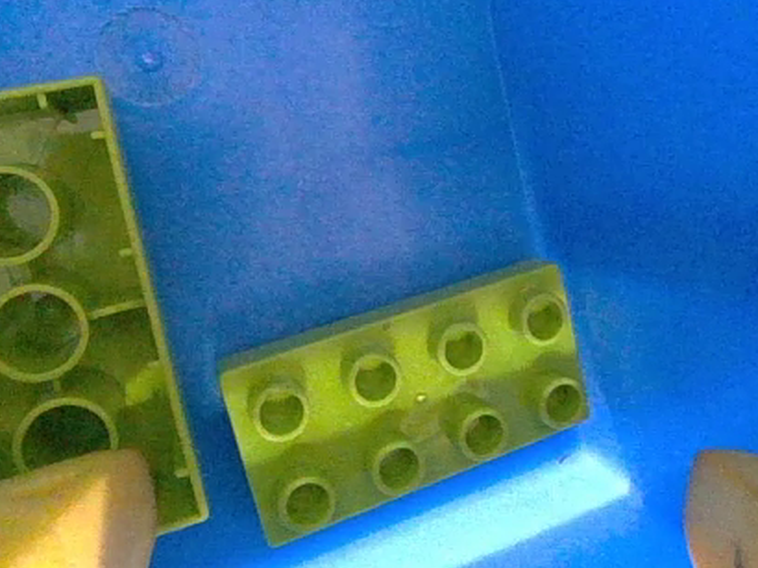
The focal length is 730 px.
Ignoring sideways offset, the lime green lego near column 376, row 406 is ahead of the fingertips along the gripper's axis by 0.027m.
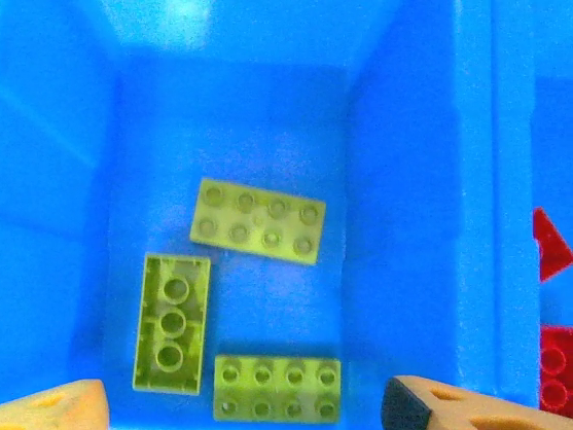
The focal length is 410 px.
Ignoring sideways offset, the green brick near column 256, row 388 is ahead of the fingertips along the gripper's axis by 0.082m.
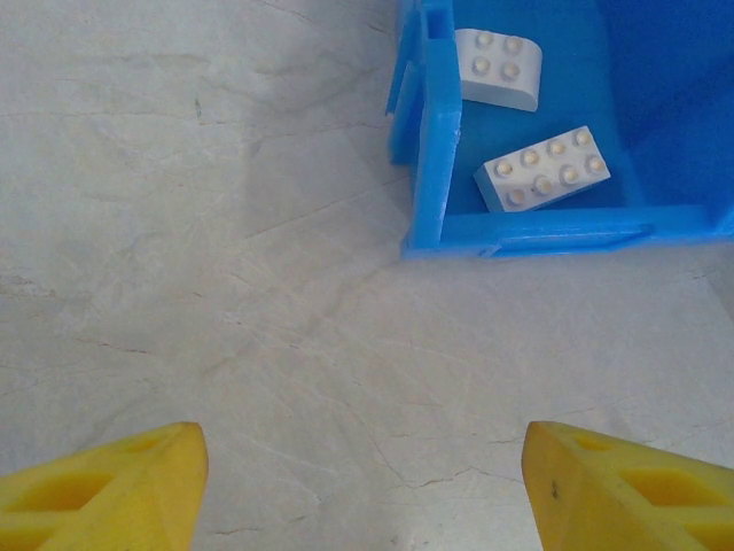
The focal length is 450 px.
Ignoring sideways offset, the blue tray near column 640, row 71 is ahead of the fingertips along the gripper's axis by 0.205m.
